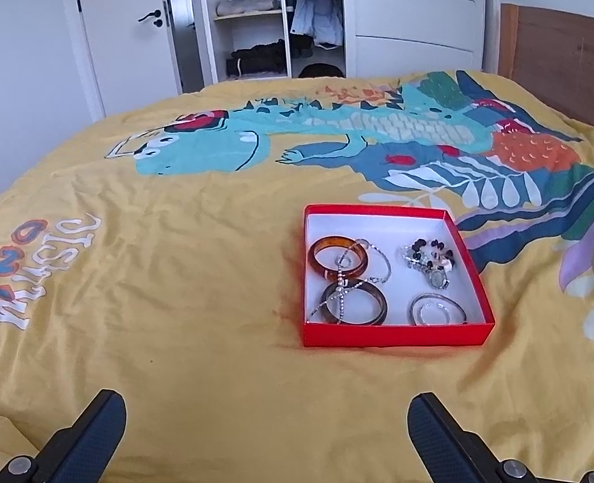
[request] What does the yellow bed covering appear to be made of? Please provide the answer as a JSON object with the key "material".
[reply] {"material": "fabric"}
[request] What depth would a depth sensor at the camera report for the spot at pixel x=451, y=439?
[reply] 7.4 centimetres from the camera.
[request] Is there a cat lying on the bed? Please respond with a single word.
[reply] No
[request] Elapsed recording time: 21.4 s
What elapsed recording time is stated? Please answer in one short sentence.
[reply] The stated elapsed recording time is 21.4 s.
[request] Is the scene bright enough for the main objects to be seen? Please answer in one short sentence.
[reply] Yes, the scene is lit well enough for the main objects to be seen.
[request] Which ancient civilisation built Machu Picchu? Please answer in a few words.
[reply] The Inca civilisation
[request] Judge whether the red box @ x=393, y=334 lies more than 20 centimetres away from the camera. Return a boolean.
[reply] true
